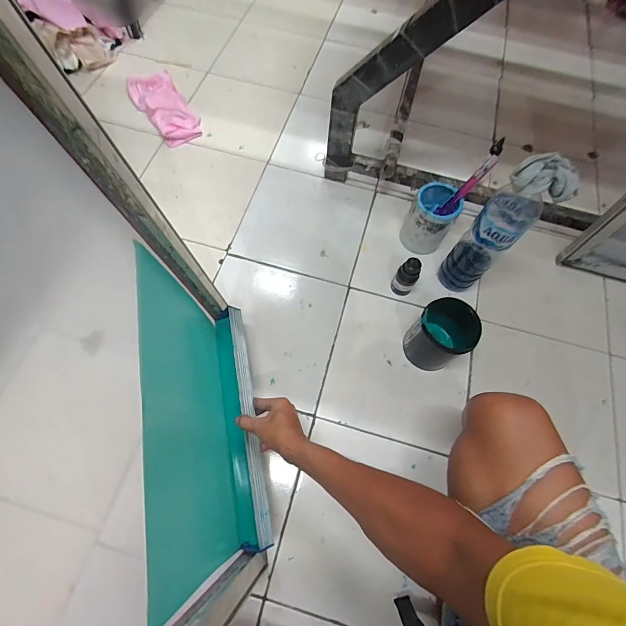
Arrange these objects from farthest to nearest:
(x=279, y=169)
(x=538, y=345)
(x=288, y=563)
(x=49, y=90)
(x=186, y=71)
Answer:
(x=186, y=71), (x=279, y=169), (x=538, y=345), (x=288, y=563), (x=49, y=90)

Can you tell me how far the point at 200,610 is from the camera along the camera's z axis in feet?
1.11

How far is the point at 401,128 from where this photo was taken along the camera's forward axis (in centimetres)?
88.6

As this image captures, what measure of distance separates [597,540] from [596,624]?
181mm

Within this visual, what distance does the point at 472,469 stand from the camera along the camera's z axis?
16.47 inches

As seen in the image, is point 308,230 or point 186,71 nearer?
point 308,230

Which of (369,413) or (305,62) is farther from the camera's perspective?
(305,62)

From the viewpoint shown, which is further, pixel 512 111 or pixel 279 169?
pixel 512 111

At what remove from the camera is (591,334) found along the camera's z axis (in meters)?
0.81

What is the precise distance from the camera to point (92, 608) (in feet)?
1.85

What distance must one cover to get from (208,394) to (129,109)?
85.9cm

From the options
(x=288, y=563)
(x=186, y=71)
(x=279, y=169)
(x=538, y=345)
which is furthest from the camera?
(x=186, y=71)

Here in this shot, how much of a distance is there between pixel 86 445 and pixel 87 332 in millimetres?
234

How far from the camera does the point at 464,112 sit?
1022 millimetres

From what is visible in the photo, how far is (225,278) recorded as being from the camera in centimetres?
79.3

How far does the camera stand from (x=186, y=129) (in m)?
0.94

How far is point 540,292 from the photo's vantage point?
0.85 m

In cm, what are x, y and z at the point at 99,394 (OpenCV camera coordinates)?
(-43.4, 16.7, 71.2)

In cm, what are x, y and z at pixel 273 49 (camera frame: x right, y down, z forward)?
(-12.7, -84.6, 112.4)

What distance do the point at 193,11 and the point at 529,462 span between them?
1.55 meters

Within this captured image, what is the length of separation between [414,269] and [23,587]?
0.88 m

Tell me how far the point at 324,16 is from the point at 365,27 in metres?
0.15

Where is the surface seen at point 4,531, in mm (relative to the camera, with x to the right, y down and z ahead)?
(-523, 371, 593)
